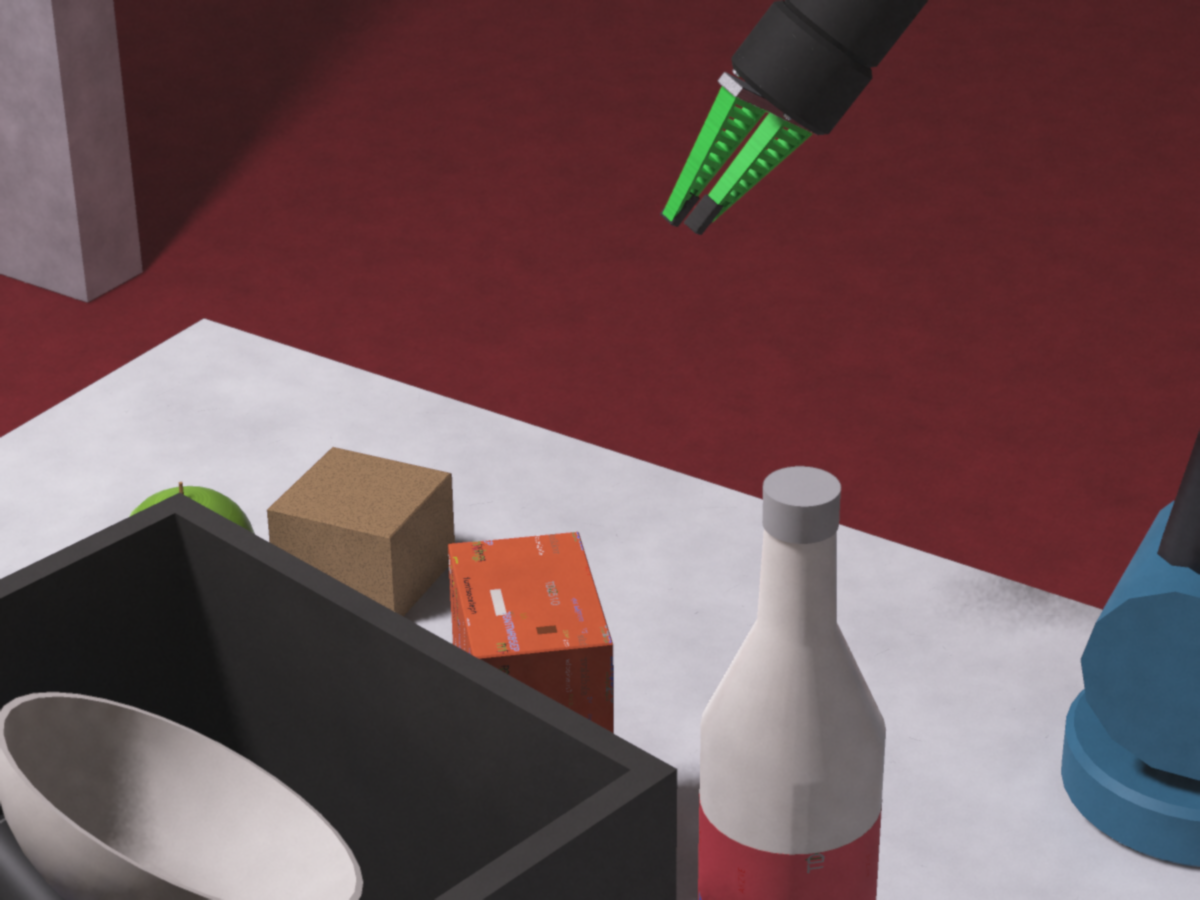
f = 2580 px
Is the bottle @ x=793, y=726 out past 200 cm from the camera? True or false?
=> false
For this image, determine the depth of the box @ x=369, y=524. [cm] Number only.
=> 144
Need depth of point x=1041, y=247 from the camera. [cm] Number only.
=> 343
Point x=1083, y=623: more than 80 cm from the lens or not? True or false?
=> true
